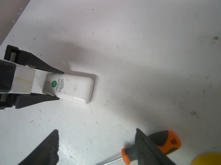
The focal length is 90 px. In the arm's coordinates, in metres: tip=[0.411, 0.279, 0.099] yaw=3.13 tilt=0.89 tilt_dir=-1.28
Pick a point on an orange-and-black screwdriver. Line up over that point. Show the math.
Orange-and-black screwdriver: pixel (165, 140)
Going straight down, the gripper lands at: (112, 127)
Gap right in the image ≈ 0.075 m
Gap up in the image ≈ -0.012 m
Image right, in the arm's axes = (cos(yaw), sin(yaw)) = (cos(3.13), sin(3.13)) = (-1.000, 0.012)
Image up, in the arm's axes = (-sin(yaw), cos(yaw)) = (-0.012, -1.000)
Move = gap right * image right + gap up * image up = 0.075 * (-1.000, 0.012) + (-0.012) * (-0.012, -1.000) = (-0.075, 0.013) m
Target = tip + move = (0.411, 0.279) + (-0.075, 0.013) = (0.336, 0.292) m
Distance to move = sqrt((-0.075)^2 + 0.013^2) = 0.076 m
Lined up to begin with (within 0.02 m)? 0.076 >= 0.02, so no
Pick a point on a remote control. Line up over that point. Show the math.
Remote control: pixel (71, 87)
Going straight down, the gripper lands at: (112, 127)
Gap right in the image ≈ -0.080 m
Gap up in the image ≈ 0.075 m
Image right, in the arm's axes = (cos(yaw), sin(yaw)) = (cos(3.13), sin(3.13)) = (-1.000, 0.012)
Image up, in the arm's axes = (-sin(yaw), cos(yaw)) = (-0.012, -1.000)
Move = gap right * image right + gap up * image up = -0.080 * (-1.000, 0.012) + 0.075 * (-0.012, -1.000) = (0.079, -0.076) m
Target = tip + move = (0.411, 0.279) + (0.079, -0.076) = (0.490, 0.203) m
Distance to move = sqrt(0.079^2 + (-0.076)^2) = 0.110 m
Lined up to begin with (within 0.02 m)? 0.110 >= 0.02, so no
